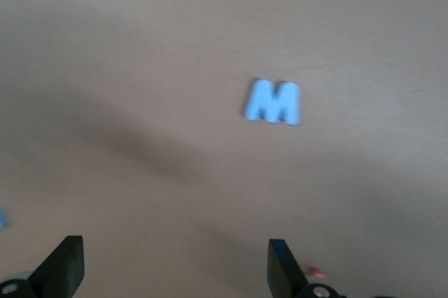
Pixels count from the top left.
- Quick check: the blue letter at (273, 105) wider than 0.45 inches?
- Yep.
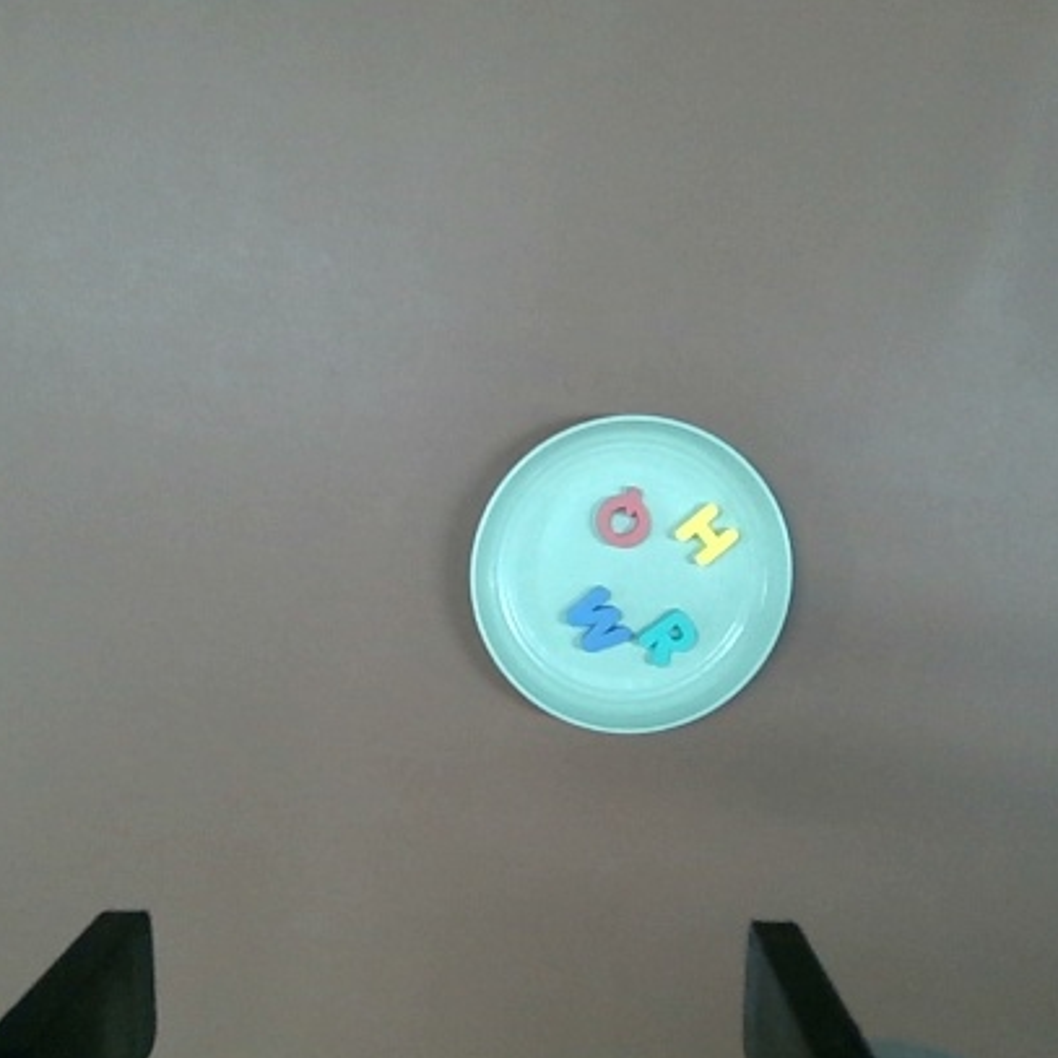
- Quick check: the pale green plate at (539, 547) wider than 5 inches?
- Yep.
